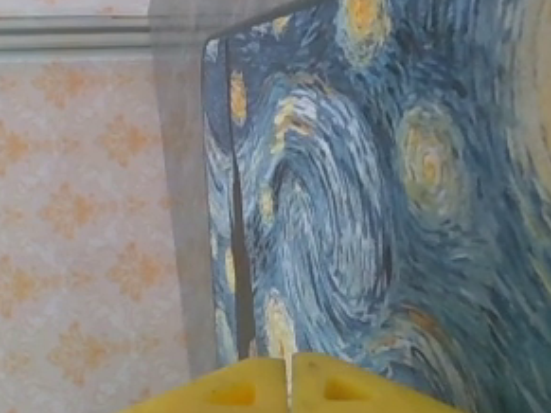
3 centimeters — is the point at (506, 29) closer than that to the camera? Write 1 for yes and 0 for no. 0
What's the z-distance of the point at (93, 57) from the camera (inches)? 31.8 inches.
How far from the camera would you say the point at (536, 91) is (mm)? 72 millimeters.
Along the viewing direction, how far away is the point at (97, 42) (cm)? 79.3 centimeters.
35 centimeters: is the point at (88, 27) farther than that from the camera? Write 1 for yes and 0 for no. 1
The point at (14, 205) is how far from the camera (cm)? 75.7 centimeters.
